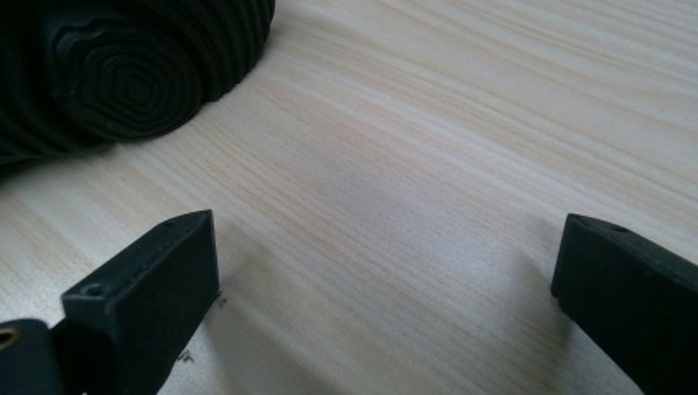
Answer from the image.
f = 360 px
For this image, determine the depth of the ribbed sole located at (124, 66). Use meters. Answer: 0.098
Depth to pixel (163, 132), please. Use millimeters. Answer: 123
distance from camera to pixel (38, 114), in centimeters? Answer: 9.4
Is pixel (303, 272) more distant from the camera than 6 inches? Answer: no
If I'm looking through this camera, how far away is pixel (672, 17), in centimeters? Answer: 14.7
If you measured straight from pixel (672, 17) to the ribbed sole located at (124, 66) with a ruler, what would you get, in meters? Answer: 0.205
